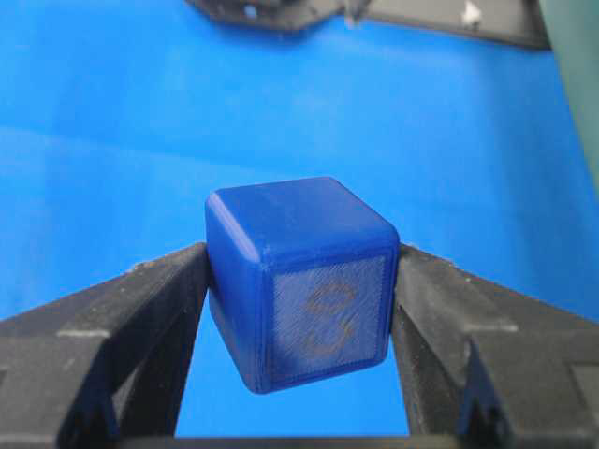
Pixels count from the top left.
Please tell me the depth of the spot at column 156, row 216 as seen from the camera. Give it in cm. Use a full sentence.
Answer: Measured from the camera, the spot at column 156, row 216 is 49.6 cm away.
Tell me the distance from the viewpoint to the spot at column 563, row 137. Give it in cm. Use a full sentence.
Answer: The spot at column 563, row 137 lies at roughly 65.1 cm from the camera.
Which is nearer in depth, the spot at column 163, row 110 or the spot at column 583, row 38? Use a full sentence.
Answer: Of the spot at column 163, row 110 and the spot at column 583, row 38, the one in front from the camera's view is the spot at column 163, row 110.
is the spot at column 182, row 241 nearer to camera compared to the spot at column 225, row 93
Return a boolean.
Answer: true
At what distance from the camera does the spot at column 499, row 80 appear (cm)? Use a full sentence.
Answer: Seen from the camera, the spot at column 499, row 80 lies at a depth of 67.8 cm.
